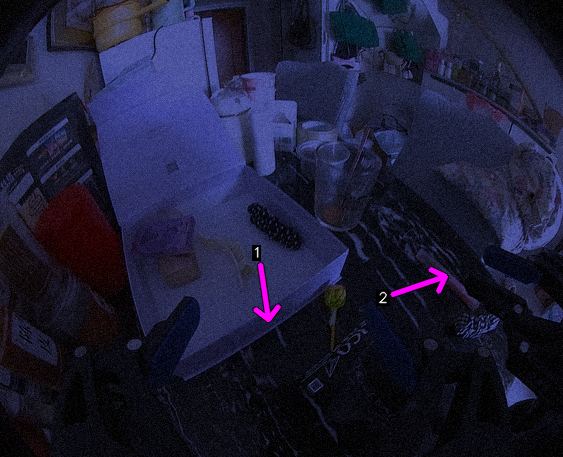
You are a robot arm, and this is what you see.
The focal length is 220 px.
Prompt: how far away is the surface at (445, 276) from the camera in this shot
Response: I'd say 9.5 inches.

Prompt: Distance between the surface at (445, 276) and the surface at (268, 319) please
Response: The distance is about 10.0 inches.

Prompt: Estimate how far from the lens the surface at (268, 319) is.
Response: I'd estimate 7.9 inches.

